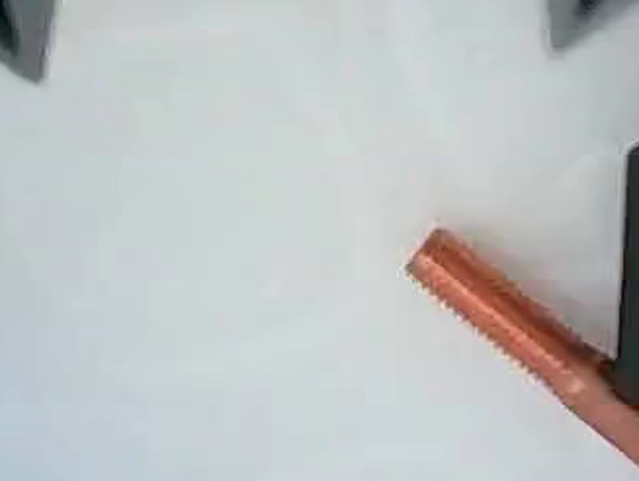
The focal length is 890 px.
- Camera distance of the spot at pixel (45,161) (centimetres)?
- About 24.9 cm.
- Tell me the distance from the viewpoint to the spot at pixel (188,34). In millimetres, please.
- About 248 mm.
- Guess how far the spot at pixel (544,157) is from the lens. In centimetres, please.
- About 24.9 cm.
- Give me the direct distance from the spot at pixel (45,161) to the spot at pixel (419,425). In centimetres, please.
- About 13.1 cm.
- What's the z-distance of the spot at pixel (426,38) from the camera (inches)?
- About 9.6 in.
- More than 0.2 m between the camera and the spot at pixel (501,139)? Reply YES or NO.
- YES.
